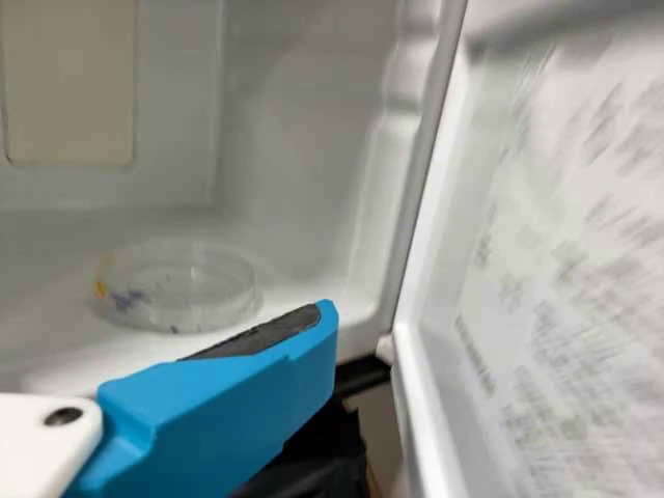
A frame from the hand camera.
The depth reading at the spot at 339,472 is 303 mm.
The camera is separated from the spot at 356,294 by 355 mm.
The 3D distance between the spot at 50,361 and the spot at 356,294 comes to 200 mm.
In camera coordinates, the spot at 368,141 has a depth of 346 mm.
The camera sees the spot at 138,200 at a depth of 468 mm.
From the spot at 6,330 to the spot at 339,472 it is 217 mm.
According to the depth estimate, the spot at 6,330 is 268 mm from the camera.
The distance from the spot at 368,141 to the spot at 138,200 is 253 mm.
